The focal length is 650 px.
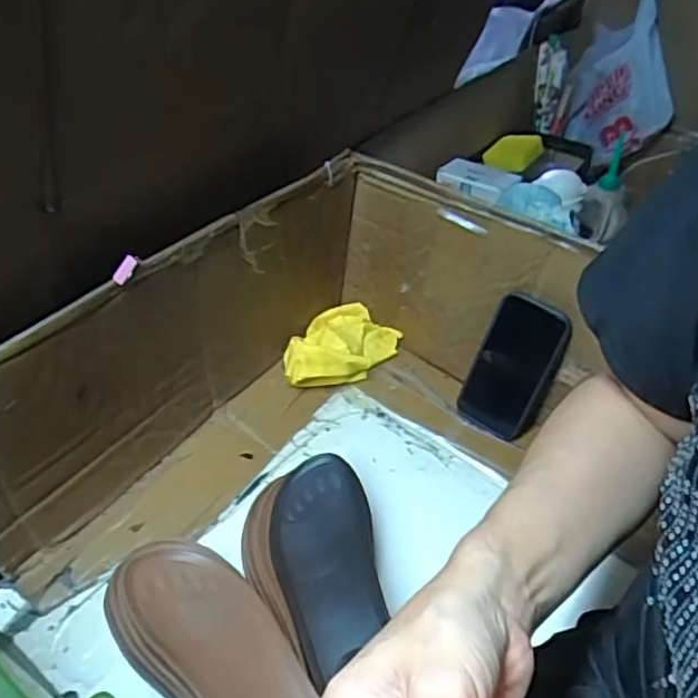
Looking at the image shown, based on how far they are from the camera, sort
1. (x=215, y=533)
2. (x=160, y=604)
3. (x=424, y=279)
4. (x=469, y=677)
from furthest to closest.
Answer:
1. (x=424, y=279)
2. (x=215, y=533)
3. (x=160, y=604)
4. (x=469, y=677)

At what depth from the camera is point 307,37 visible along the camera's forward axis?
0.61 meters

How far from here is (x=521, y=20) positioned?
1645mm

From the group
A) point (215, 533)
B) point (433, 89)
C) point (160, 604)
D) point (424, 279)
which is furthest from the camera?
point (433, 89)

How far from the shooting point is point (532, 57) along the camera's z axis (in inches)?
41.47

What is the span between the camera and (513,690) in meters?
0.27

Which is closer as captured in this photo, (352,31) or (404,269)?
(352,31)

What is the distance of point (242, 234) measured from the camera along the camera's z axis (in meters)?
0.66

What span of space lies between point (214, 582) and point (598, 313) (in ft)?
1.28

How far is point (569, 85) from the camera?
1105mm

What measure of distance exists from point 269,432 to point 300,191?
10.97 inches

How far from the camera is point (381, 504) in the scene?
71.1cm

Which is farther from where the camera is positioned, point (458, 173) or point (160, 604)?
point (458, 173)

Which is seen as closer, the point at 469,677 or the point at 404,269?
the point at 469,677

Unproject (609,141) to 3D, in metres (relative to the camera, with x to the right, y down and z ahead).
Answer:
(0.468, -0.374, 1.186)

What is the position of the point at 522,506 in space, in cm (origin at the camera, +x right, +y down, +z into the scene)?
(8.7, 8.0, 33.0)

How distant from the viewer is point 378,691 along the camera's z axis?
24.9 centimetres

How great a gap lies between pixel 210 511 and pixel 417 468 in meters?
0.23

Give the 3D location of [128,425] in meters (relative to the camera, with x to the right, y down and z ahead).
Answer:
(-0.234, 0.081, 0.675)

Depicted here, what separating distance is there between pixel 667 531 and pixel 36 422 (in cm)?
50.1

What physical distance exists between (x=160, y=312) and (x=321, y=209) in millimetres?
222

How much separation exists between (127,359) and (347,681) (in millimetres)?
455

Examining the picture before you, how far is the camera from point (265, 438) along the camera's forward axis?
2.460ft
